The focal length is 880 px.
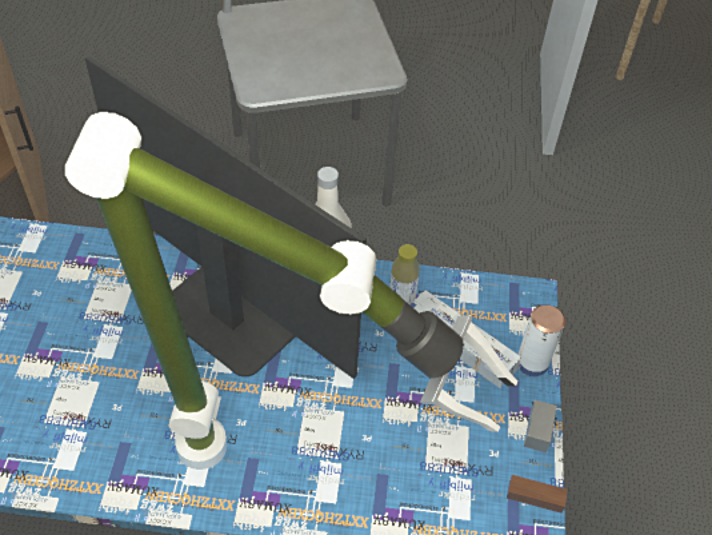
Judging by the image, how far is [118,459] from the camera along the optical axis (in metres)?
1.33

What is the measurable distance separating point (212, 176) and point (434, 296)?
1.472 feet

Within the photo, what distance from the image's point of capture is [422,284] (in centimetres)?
155.0

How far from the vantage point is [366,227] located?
2.55 metres

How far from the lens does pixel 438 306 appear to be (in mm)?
1474

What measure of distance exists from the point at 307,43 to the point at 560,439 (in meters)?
1.36

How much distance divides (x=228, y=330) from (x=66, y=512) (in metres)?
0.37

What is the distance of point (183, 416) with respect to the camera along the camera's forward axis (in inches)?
47.66

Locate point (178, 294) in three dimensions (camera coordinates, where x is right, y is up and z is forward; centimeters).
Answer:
(-30.3, -4.5, 150.6)

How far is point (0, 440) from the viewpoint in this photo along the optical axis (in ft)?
4.39

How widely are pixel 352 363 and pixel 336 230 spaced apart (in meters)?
0.28

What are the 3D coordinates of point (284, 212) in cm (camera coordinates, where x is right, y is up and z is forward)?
(-9.4, 7.2, 116.8)

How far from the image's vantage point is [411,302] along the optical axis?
1499mm

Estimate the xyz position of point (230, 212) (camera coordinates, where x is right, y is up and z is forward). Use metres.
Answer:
(-0.130, 0.057, 0.913)

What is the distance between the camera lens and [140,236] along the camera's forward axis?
937 mm

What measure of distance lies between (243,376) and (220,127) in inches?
59.93

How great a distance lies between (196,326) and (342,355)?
28.9 cm

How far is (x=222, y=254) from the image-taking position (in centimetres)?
131.2
